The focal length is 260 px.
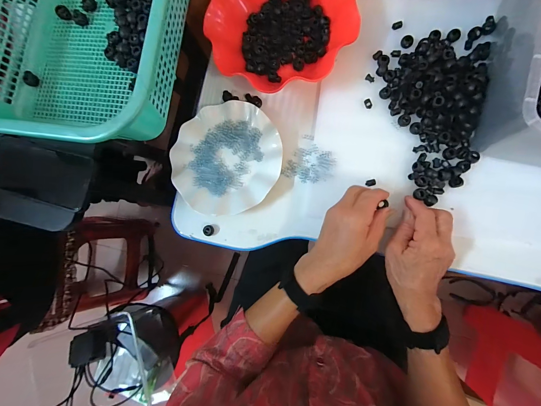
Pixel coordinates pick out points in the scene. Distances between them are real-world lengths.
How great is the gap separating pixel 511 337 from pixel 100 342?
1189 mm

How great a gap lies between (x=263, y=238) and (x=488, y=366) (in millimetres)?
860

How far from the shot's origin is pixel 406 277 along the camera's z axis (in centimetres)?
32.5

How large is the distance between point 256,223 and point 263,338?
0.534ft

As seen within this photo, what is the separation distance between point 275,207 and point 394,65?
0.943 ft

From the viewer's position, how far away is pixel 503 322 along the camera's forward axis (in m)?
0.794

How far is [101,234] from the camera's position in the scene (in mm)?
913

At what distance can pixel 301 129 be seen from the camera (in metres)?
0.428

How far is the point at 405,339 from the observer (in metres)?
0.441

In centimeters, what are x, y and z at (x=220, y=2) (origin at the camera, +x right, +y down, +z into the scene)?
(-8.1, -32.7, 42.0)

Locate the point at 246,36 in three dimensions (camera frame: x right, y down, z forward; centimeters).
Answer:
(-4.1, -28.5, 44.3)

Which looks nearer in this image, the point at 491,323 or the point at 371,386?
the point at 371,386

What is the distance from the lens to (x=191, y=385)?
0.323 metres

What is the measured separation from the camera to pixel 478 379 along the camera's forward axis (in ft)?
2.533

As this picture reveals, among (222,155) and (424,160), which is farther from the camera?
(222,155)

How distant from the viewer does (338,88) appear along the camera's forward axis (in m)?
0.411

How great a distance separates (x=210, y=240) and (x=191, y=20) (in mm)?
475

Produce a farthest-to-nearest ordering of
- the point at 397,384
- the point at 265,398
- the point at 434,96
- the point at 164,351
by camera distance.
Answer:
the point at 164,351
the point at 397,384
the point at 434,96
the point at 265,398

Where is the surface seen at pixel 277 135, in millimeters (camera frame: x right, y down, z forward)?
(10, -106, 404)

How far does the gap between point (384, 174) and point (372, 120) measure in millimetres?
86

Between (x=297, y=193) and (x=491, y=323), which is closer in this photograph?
(x=297, y=193)

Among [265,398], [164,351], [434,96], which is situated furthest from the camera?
[164,351]

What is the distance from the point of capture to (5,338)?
591 millimetres
